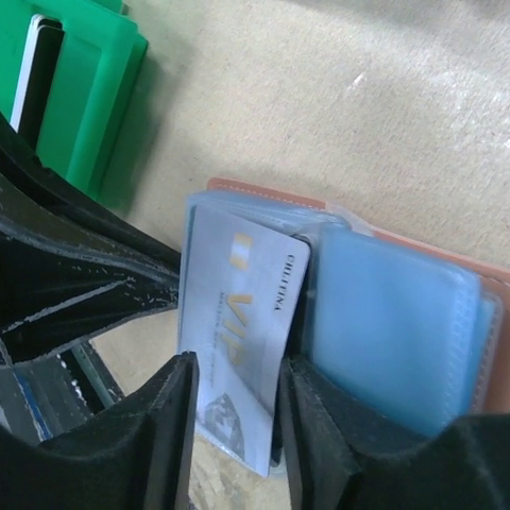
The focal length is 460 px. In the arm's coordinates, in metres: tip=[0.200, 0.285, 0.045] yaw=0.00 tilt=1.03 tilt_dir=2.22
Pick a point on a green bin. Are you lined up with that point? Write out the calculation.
Green bin: at (94, 96)
Going straight down, the gripper lands at: (251, 340)
Error right in the picture ~ -0.091 m
Error up in the picture ~ 0.097 m
Picture right, in the arm's axes = (cos(yaw), sin(yaw)) = (cos(0.00), sin(0.00)) = (1.000, 0.000)
Picture up, in the arm's axes = (-sin(yaw), cos(yaw)) = (0.000, 1.000)
Move = error right * picture right + error up * picture up = -0.091 * (1.000, 0.000) + 0.097 * (0.000, 1.000) = (-0.091, 0.097) m
Goal = tip + move = (0.200, 0.285) + (-0.091, 0.097) = (0.109, 0.382) m
Distance to move = sqrt((-0.091)**2 + 0.097**2) = 0.133 m
Lined up (within 0.02 m)? 0.133 >= 0.02, so no
